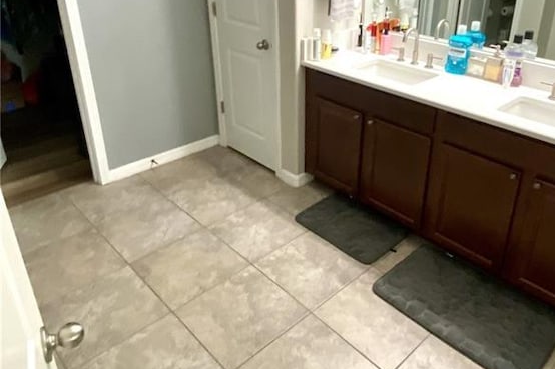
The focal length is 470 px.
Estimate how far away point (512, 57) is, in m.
2.391
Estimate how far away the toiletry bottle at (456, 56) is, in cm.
257.6
